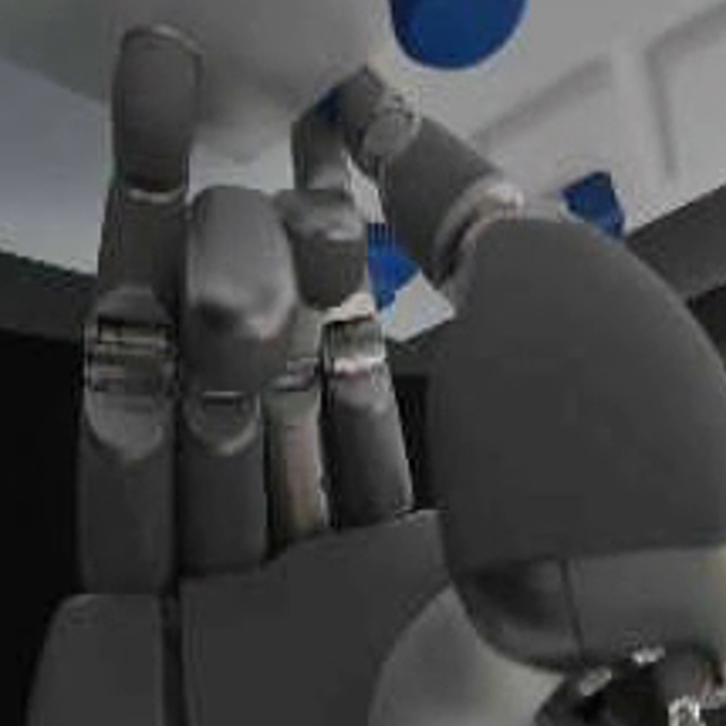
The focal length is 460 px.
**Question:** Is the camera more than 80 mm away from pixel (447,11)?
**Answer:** nope

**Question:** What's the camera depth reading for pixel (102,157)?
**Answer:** 131 mm

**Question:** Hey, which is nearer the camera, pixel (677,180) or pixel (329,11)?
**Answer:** pixel (329,11)

